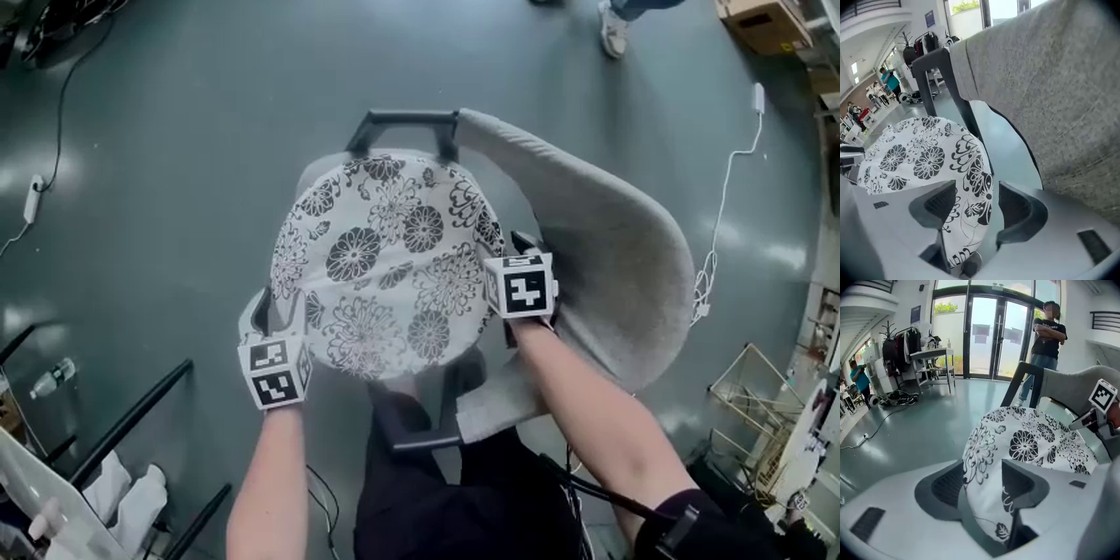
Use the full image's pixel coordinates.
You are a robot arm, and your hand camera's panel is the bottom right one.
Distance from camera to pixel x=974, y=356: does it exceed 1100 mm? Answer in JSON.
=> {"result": true}
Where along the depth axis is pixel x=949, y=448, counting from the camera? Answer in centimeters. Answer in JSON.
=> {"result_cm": 64.1}
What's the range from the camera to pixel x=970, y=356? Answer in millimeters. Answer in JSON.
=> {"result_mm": 1855}
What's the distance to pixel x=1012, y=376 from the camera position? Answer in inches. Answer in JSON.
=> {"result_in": 85.1}
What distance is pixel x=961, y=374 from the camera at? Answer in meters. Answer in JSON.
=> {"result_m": 2.149}
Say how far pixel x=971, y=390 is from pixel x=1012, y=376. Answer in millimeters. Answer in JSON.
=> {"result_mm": 1460}
